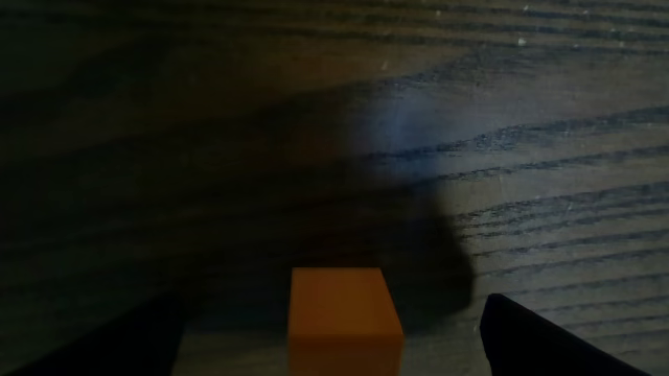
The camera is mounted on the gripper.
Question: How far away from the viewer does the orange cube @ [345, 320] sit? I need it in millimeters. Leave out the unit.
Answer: 78

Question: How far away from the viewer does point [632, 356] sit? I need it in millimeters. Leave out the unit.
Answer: 115

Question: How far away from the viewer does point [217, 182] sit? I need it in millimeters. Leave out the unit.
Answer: 87

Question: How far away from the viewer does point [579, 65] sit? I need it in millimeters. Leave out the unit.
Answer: 82

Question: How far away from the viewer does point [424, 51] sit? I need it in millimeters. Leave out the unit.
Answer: 79

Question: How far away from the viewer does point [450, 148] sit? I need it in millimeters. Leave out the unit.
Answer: 87

